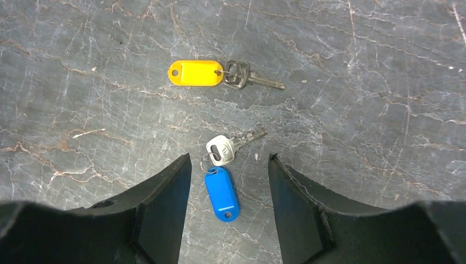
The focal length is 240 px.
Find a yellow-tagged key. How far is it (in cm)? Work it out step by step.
Pixel: (189, 72)
Edge pixels: (167, 73), (223, 73)
Size in pixels = 223 - 167 = 56 px
Physical size ≈ 4.9 cm
Depth = focal length * physical size / size in pixels = 240 * 4.9 / 56 = 21.0 cm
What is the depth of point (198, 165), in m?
0.208
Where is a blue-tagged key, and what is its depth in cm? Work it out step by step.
Pixel: (217, 180)
Edge pixels: (213, 167), (230, 221)
Size in pixels = sqrt((230 - 213)^2 + (221 - 167)^2) = 57 px
Physical size ≈ 4.7 cm
Depth = focal length * physical size / size in pixels = 240 * 4.7 / 57 = 19.8 cm
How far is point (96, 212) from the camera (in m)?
0.060
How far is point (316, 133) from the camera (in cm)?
19.8
